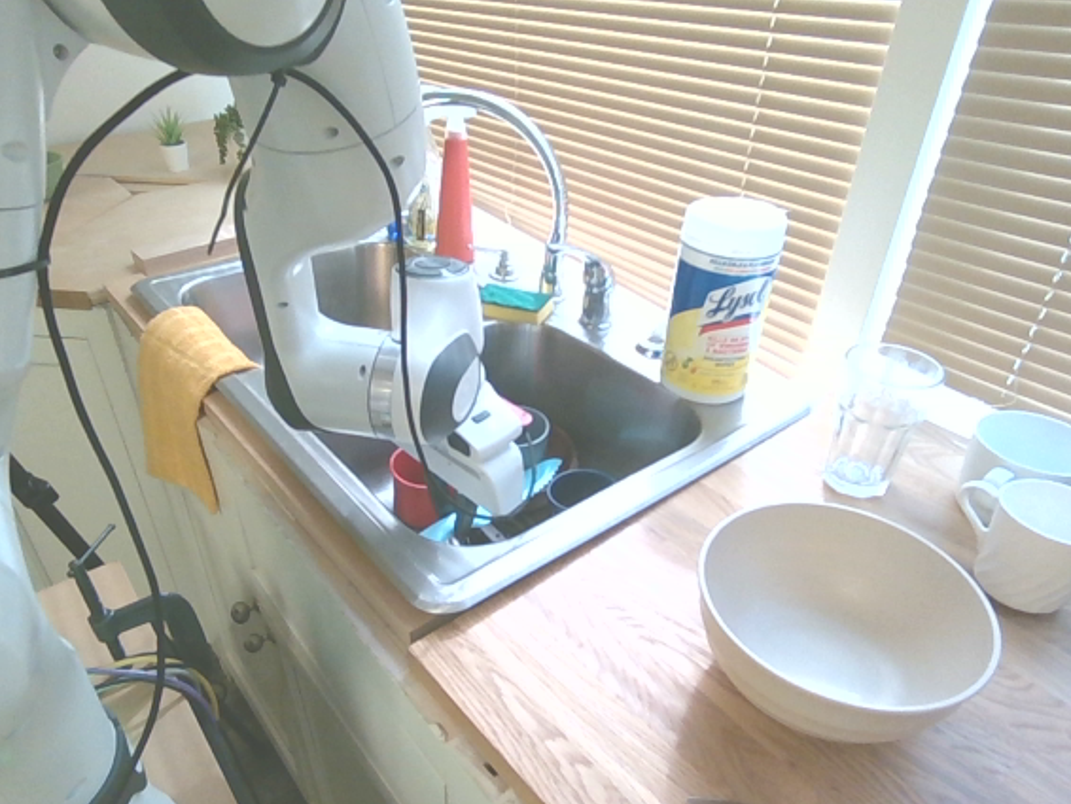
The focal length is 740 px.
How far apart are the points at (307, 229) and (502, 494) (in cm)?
35.0
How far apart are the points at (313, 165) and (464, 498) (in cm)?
46.0
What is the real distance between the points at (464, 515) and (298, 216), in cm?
46.0
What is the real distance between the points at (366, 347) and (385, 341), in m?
0.017
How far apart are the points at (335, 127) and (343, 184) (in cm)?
3.2
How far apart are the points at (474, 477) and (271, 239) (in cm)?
33.3
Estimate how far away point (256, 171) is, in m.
0.454
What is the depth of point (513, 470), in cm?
74.5
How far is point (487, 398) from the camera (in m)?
0.749
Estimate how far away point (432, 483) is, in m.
0.859
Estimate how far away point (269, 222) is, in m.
0.496
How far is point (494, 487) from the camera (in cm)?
73.5
